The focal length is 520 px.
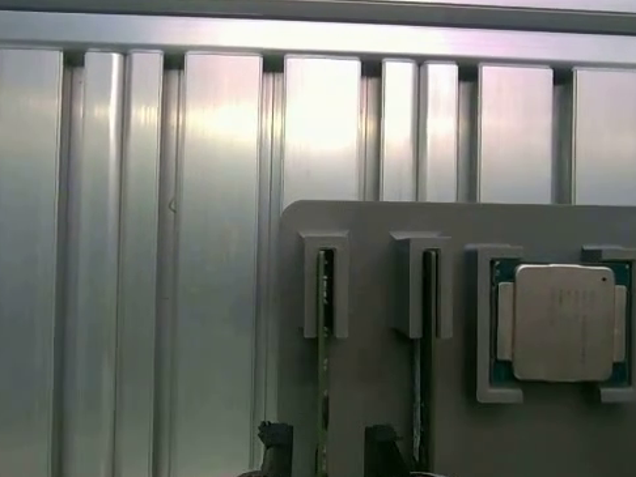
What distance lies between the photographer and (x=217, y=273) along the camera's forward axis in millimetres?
204

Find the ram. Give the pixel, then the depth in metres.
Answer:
[325,322], 0.180 metres

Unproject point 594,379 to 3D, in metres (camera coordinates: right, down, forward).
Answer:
(0.102, 0.052, 0.190)

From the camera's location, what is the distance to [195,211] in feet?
0.670

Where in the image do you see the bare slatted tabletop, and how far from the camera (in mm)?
(83, 322), 200 mm

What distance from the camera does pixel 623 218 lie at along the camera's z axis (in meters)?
0.209

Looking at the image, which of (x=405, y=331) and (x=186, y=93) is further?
(x=186, y=93)

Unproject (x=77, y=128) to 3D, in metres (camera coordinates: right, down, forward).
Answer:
(-0.097, -0.044, 0.205)

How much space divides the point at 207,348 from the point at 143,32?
12.9 centimetres

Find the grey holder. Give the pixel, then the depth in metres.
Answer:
[541,452], 0.201 metres

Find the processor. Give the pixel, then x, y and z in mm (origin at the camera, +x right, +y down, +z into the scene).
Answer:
[563, 322], at (90, 31, 190)

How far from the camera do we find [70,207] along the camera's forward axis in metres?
0.202

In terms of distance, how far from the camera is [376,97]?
214mm

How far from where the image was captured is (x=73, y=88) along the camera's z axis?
206 millimetres

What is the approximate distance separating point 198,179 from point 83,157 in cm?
4.7

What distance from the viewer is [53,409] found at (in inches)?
7.77

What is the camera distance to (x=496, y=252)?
0.633 feet

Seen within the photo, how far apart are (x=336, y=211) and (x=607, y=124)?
120 millimetres

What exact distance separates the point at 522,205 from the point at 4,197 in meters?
0.205
